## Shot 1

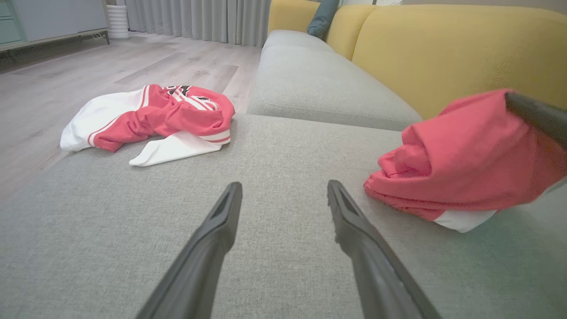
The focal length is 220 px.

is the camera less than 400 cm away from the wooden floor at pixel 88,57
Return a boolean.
true
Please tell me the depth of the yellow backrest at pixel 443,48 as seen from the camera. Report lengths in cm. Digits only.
68.8
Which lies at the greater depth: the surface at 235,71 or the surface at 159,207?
surface at 235,71
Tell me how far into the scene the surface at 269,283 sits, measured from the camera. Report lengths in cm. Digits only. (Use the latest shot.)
17.5
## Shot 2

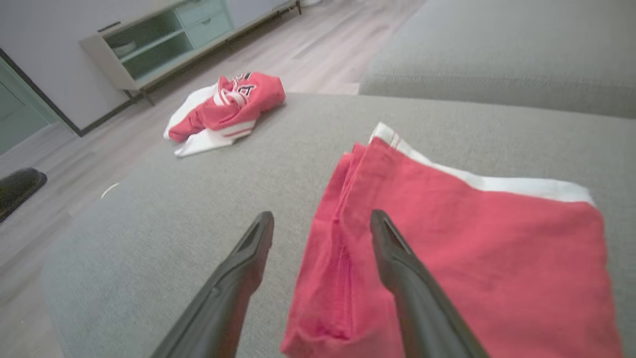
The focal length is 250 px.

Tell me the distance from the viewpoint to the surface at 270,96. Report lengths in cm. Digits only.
38.9
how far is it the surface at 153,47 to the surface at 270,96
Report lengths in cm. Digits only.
206.9
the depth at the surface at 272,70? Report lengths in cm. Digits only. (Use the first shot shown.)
84.1
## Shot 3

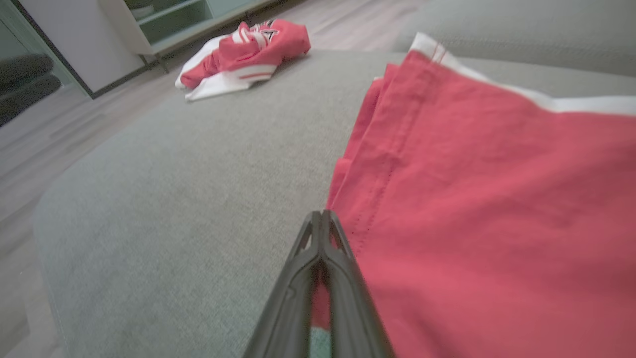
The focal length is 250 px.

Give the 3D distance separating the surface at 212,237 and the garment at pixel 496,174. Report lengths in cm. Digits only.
17.0
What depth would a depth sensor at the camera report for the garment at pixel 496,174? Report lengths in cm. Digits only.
9.7
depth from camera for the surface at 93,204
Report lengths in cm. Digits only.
24.9
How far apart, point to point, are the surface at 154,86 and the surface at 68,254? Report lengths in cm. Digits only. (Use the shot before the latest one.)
232.1
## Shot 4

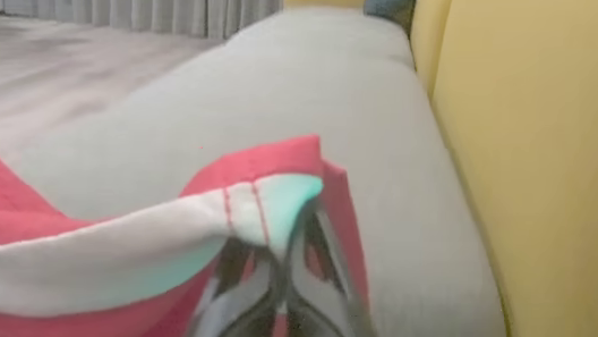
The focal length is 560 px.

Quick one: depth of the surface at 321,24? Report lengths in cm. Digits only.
198.6
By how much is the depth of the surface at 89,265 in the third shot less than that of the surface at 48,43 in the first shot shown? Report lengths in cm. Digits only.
182.6
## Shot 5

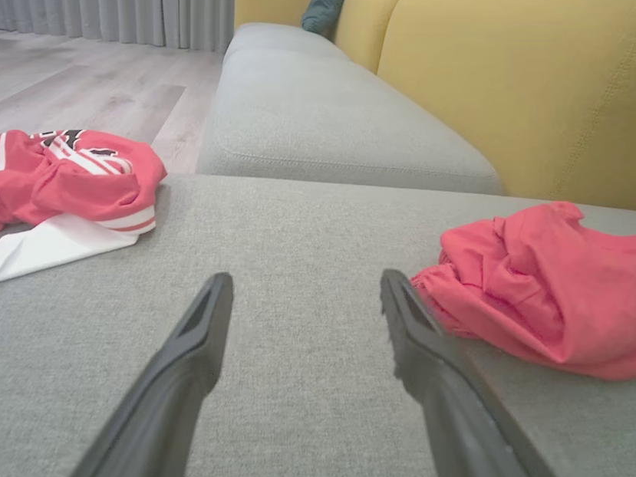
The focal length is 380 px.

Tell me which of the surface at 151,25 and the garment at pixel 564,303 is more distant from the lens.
surface at 151,25
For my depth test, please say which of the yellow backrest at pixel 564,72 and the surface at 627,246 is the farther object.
yellow backrest at pixel 564,72
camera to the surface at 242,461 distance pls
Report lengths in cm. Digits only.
17.2
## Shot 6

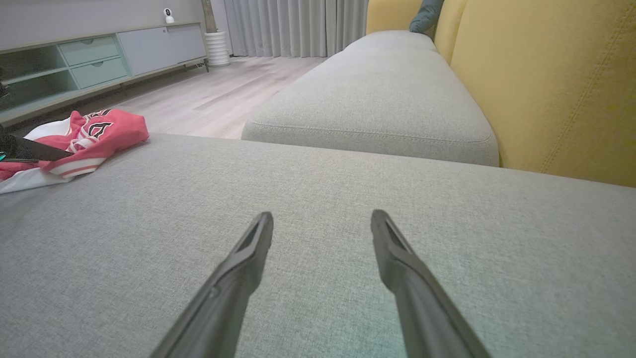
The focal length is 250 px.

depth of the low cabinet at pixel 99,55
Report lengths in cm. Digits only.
174.5
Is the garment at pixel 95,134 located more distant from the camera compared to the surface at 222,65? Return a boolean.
false
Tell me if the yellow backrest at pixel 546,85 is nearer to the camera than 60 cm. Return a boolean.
true
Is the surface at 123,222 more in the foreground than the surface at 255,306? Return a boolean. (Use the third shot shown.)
false
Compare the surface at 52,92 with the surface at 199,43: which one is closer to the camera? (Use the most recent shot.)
surface at 52,92
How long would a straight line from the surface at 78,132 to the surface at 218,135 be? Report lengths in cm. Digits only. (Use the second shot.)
217.1
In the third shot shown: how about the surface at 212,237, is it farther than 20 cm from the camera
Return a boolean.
false
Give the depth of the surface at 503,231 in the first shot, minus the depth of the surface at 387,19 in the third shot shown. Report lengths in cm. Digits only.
-135.5
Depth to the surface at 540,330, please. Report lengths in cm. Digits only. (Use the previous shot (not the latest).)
20.9
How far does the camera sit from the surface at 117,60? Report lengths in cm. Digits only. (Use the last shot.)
186.8
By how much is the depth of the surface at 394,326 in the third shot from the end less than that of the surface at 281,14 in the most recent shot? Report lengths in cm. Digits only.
277.8
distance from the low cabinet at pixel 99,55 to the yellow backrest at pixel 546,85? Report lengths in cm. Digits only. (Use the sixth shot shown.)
257.7
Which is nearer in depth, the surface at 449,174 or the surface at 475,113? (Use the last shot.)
surface at 449,174
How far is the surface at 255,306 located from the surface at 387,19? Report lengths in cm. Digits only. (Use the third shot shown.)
199.2
